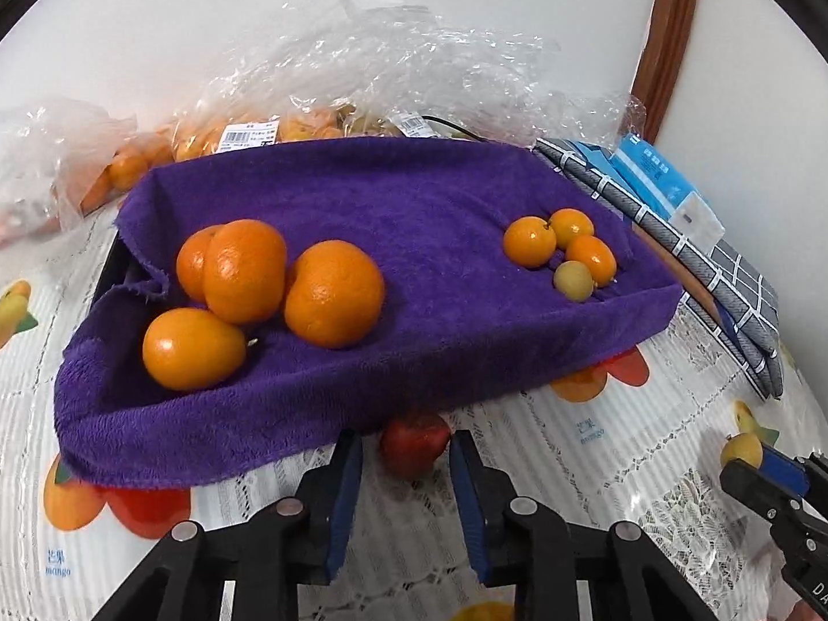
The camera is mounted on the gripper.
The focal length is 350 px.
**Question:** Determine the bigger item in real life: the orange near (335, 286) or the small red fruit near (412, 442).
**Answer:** orange

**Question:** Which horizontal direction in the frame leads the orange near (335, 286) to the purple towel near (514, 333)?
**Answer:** right

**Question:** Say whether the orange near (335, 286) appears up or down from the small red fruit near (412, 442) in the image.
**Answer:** up

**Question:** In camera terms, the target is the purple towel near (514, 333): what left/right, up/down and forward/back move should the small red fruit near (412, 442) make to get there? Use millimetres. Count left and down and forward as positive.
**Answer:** [-38, -36, 12]

